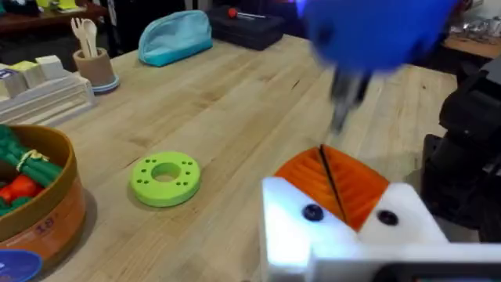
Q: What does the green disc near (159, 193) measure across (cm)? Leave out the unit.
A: 8
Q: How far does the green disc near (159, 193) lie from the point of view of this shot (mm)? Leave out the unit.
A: 345
